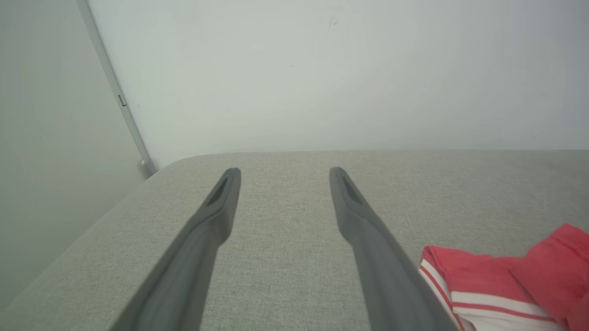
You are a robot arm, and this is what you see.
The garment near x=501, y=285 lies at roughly 0.193 metres from the camera.
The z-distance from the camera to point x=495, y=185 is 0.320 metres.
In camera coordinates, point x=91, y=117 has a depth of 0.612 metres.
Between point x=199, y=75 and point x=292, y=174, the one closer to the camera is point x=292, y=174.
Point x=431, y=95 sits 0.591 metres from the camera.
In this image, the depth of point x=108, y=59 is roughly 0.655 metres.
